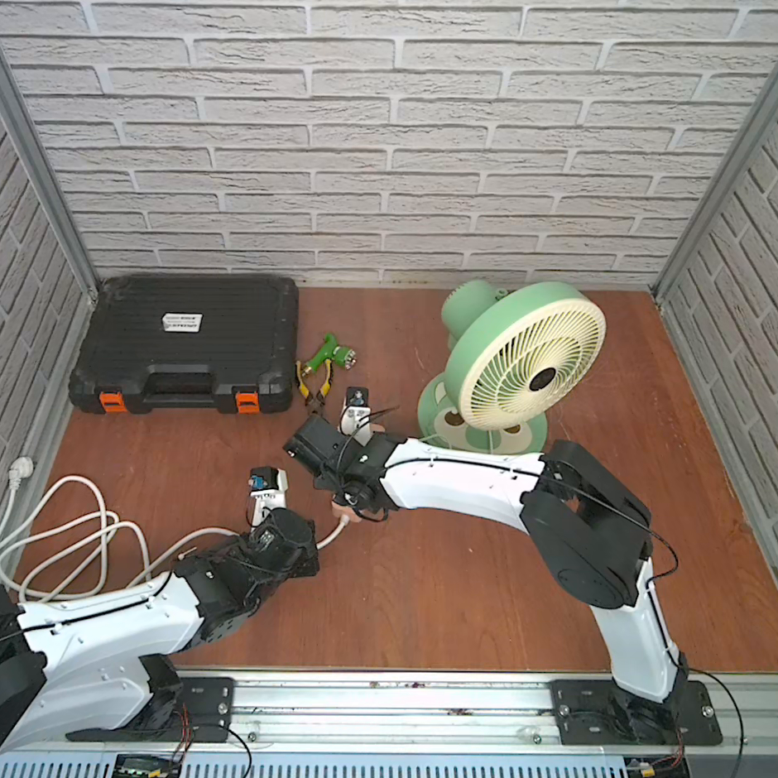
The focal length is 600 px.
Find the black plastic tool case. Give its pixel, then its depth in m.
(159, 342), 1.062 m
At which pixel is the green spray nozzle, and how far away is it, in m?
(330, 348), 1.094 m
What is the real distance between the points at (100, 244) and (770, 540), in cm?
129.2
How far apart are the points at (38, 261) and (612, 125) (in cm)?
101.6
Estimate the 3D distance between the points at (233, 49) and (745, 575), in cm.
108.3
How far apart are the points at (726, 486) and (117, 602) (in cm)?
91.4
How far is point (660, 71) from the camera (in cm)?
91.8
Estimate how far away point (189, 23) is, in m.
0.870
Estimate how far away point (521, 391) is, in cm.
80.5
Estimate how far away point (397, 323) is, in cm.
117.3
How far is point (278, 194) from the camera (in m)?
1.106
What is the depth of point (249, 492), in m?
0.761
